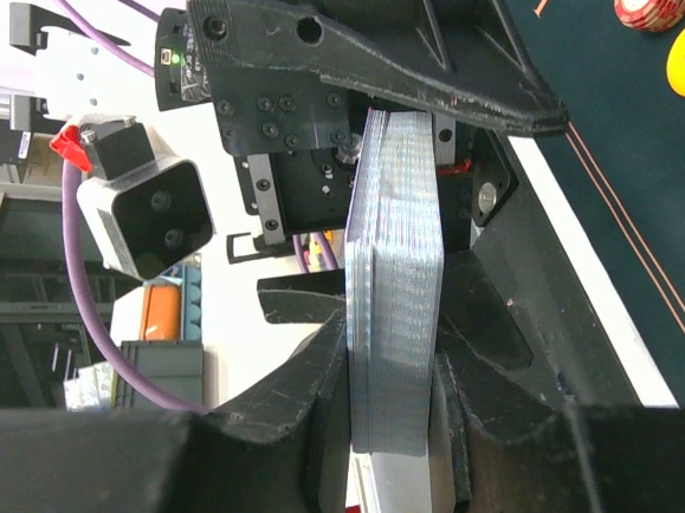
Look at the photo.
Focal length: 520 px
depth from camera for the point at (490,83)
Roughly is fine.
13 cm

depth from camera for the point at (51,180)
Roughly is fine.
314 cm

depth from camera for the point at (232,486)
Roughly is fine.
5 cm

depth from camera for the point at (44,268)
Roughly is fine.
314 cm

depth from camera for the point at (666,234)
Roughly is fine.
30 cm

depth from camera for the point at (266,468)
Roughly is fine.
5 cm

